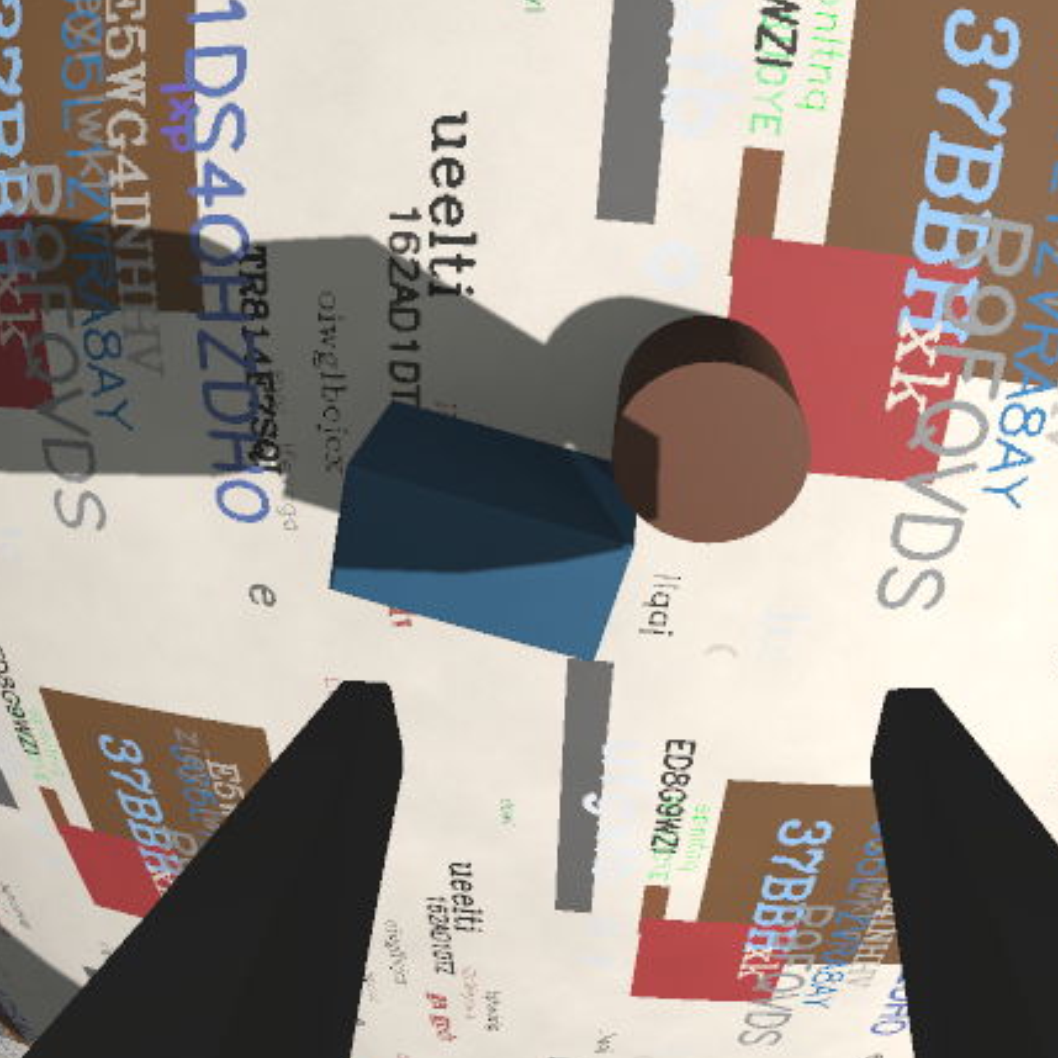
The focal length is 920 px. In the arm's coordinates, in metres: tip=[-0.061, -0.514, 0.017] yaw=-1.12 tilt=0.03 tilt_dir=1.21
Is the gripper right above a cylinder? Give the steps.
Cylinder: at (709, 432)
Going straight down, the gripper lands at: (646, 509)
Error right in the picture ≈ 0.011 m
Error up in the picture ≈ 0.017 m
Picture right, in the arm's axes = (cos(yaw), sin(yaw)) = (cos(-1.12), sin(-1.12)) = (0.436, -0.900)
Picture up, in the arm's axes = (-sin(yaw), cos(yaw)) = (0.900, 0.436)
Move = error right × picture right + error up × picture up = 0.011 × (0.436, -0.900) + 0.017 × (0.900, 0.436) = (0.020, -0.002) m
Goal = tip + move = (-0.061, -0.514) + (0.020, -0.002) = (-0.041, -0.516) m
Distance to move = √(0.020² + (-0.002)²) = 0.02010 m
Lined up (within 0.02 m)? 0.02010 ≥ 0.02, so no
